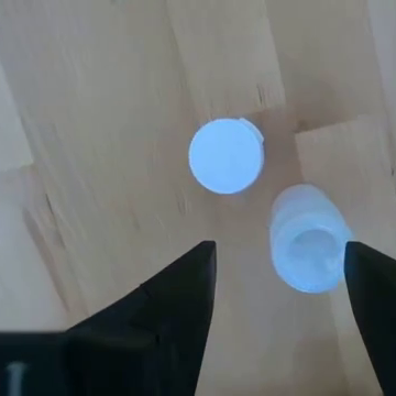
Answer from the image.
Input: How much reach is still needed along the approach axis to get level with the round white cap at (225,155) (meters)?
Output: 0.025 m
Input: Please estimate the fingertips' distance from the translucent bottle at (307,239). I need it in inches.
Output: 0.9 in
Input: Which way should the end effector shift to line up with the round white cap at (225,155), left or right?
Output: left
